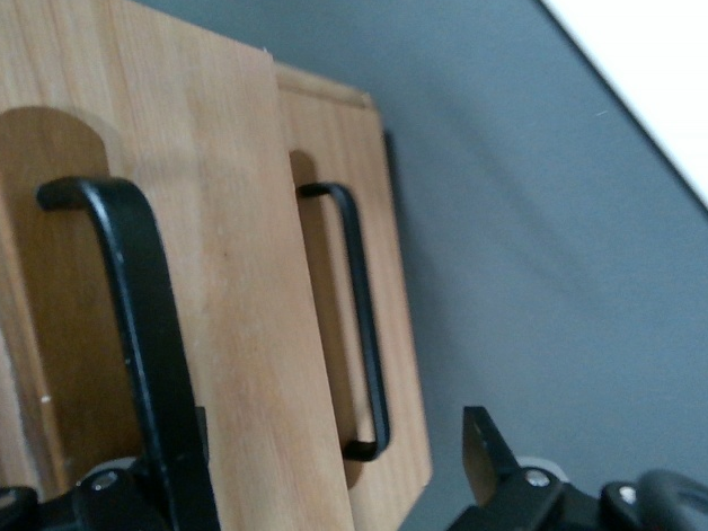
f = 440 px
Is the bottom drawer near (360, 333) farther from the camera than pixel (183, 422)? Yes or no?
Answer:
Yes.
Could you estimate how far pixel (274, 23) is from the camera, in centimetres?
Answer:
40.0 cm.
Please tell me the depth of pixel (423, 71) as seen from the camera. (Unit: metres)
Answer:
0.337 m.
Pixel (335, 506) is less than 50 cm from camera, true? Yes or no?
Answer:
Yes.
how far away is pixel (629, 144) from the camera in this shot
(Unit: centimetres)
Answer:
27.5 cm.
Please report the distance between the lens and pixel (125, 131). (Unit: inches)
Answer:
5.7 in.
